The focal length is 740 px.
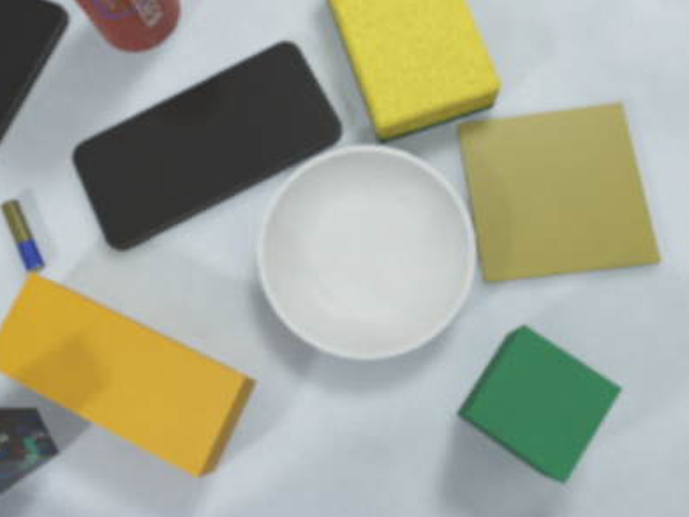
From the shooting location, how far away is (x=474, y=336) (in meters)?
0.391

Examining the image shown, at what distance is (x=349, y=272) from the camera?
1.301 feet

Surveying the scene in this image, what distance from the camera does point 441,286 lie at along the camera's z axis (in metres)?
0.386

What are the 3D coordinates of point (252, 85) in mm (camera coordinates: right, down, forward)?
(-53, -100, 416)

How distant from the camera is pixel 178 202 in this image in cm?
40.5

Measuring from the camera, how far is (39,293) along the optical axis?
1.210ft

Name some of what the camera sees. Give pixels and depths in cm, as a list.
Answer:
- battery (22, 237): 40.3 cm
- cube (540, 403): 33.6 cm

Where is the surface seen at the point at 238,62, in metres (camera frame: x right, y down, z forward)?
(-0.062, -0.114, 0.420)

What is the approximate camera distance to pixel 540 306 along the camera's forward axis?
1.288 feet

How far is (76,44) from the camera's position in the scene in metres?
0.436

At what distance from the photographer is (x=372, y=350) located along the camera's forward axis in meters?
0.373
